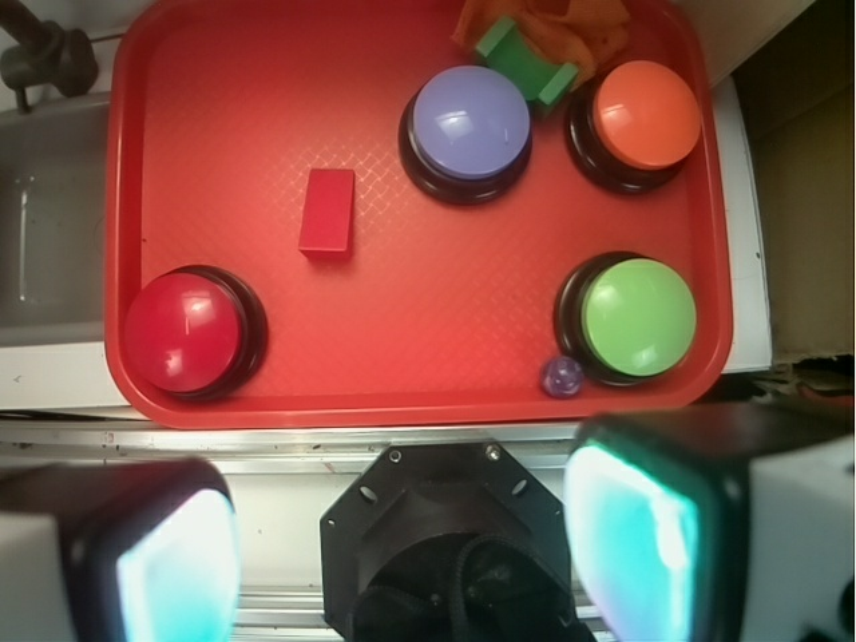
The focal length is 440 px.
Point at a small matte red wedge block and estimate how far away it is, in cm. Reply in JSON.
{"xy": [328, 211], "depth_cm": 27.3}
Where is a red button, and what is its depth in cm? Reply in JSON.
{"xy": [187, 332], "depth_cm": 25.6}
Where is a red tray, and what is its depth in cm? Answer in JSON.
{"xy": [242, 121], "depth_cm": 29.2}
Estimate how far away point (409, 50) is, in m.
0.296
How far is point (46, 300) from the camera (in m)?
0.288
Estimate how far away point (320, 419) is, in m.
0.277
